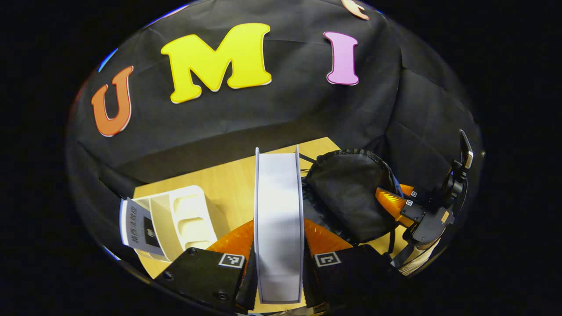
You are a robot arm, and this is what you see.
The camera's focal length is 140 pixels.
<question>Out of the book located at (279, 219) and the point at (185, 121), which one is the farther away?</question>
<answer>point at (185, 121)</answer>
<question>How far away from the viewer does the point at (274, 149) sit? (Unit: cm) Just the number.</question>
<answer>65.2</answer>
<question>I'm trying to figure out if the point at (387, 210) or the point at (299, 147) is closer to the camera. Which?</question>
<answer>point at (387, 210)</answer>
<question>which one closer to camera, the point at (324, 224) or the point at (167, 167)?</question>
<answer>point at (324, 224)</answer>
<question>From where this photo was taken, how far away is the point at (390, 213)? (Unit: cm) Just the number.</question>
<answer>18.9</answer>
